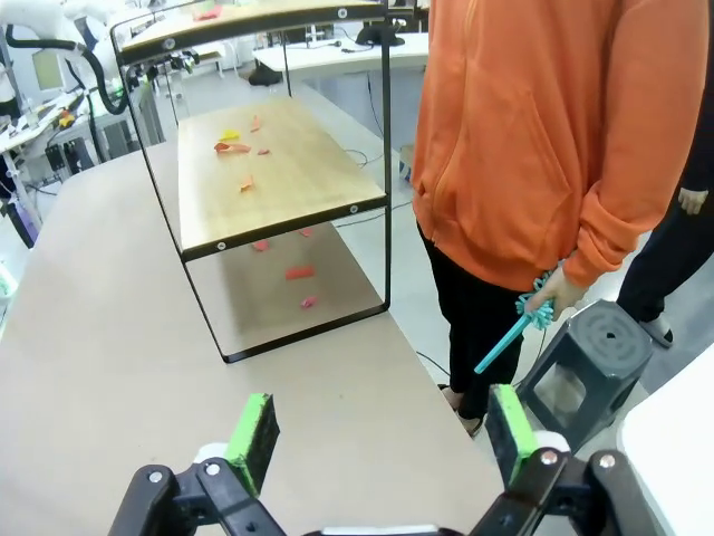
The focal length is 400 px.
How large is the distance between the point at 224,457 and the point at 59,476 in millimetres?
405

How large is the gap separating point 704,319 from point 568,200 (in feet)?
5.62

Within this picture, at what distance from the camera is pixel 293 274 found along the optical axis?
1.812 ft

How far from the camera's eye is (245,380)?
426mm

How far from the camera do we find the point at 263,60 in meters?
1.68

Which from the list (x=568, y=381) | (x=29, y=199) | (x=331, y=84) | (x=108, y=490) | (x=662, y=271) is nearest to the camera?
(x=108, y=490)

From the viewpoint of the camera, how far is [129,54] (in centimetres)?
21.9

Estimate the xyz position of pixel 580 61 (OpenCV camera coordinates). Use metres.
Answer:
(0.284, -0.273, 0.402)

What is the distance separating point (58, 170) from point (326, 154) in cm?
221.7

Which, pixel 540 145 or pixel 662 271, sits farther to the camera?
pixel 662 271

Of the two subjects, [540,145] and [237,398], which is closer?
[237,398]

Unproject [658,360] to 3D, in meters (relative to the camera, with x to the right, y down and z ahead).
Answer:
(1.274, 0.343, 1.333)

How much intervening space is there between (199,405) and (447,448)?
0.26 meters

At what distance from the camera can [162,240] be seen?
633 mm

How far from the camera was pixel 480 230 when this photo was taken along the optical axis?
60.5 centimetres

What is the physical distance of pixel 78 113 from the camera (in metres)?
1.76

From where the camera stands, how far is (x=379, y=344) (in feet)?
1.50

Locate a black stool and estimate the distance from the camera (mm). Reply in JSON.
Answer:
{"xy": [586, 356], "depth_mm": 927}
